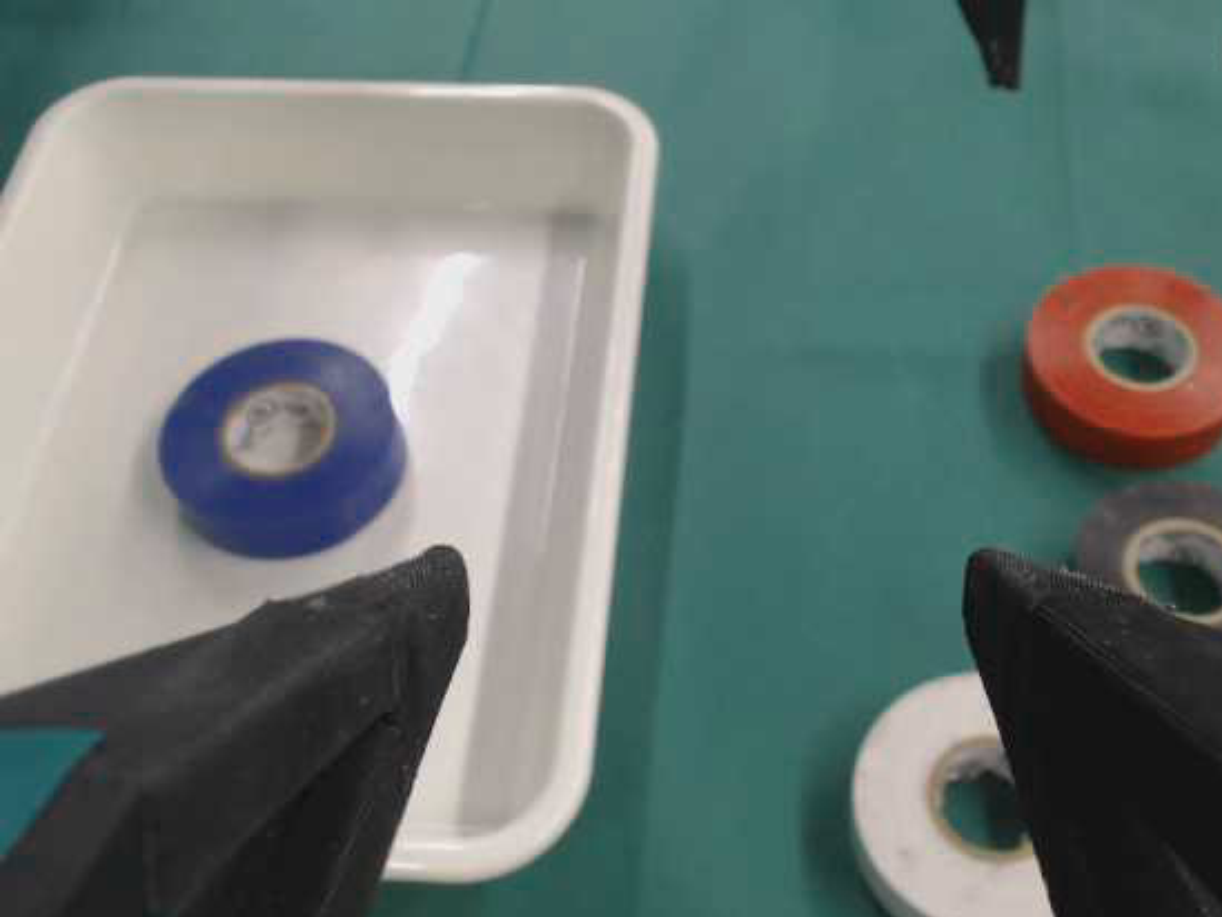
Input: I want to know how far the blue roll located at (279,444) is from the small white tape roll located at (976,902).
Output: My estimate is 26.5cm.
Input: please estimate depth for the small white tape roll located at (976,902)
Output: 37.2cm from the camera.
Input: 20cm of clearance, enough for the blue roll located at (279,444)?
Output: Yep.
